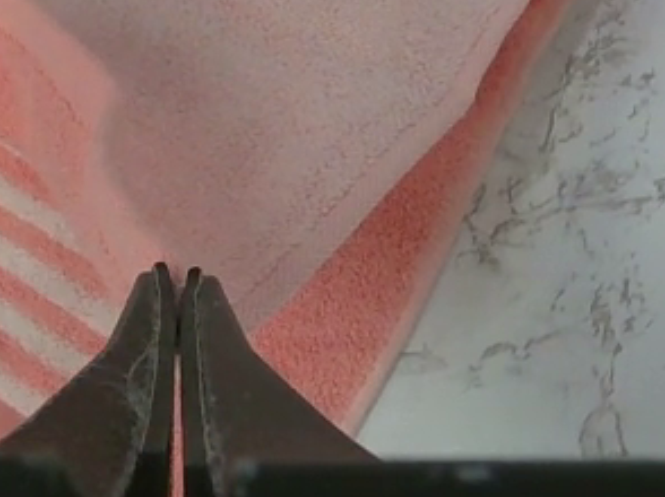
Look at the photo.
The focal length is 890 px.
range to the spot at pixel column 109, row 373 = 0.099 m
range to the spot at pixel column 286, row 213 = 0.236 m
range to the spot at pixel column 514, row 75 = 0.253 m
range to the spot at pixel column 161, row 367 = 0.103 m
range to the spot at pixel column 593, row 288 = 0.247 m
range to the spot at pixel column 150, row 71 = 0.263 m
